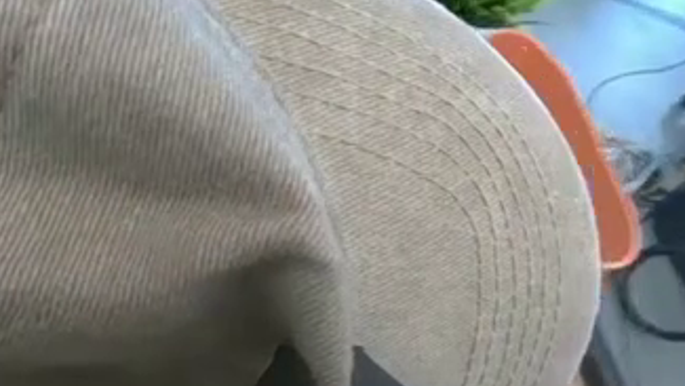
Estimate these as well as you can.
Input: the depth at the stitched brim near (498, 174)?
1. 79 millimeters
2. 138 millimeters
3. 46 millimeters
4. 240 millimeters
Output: 2
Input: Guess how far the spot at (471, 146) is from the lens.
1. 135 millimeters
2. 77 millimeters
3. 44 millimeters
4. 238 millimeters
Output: 1
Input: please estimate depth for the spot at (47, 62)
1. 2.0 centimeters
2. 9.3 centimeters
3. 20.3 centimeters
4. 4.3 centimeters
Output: 2
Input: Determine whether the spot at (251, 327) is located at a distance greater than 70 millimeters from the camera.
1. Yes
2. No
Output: 1
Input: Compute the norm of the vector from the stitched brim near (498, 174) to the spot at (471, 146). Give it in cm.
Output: 0.8 centimeters
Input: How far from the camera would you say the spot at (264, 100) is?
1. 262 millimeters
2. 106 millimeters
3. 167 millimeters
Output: 2
